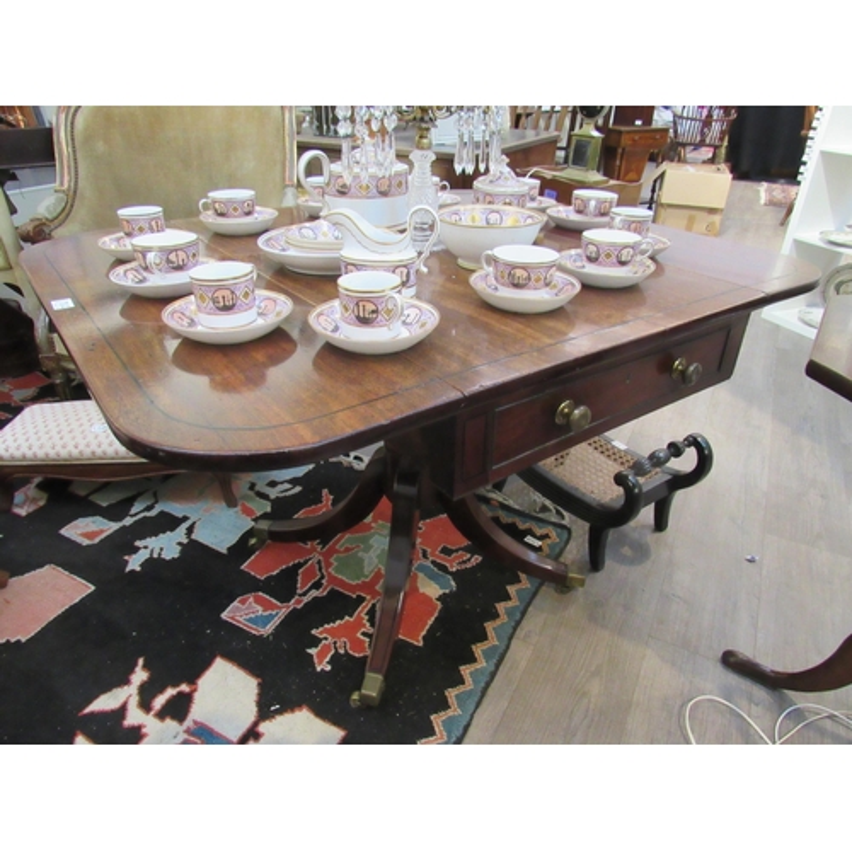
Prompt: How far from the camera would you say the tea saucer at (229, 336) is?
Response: 91.0 centimetres

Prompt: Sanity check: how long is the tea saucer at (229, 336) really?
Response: 14.6 centimetres

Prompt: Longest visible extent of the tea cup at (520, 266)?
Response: 9.0 centimetres

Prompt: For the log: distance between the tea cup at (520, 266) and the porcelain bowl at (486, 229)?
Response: 14.2 centimetres

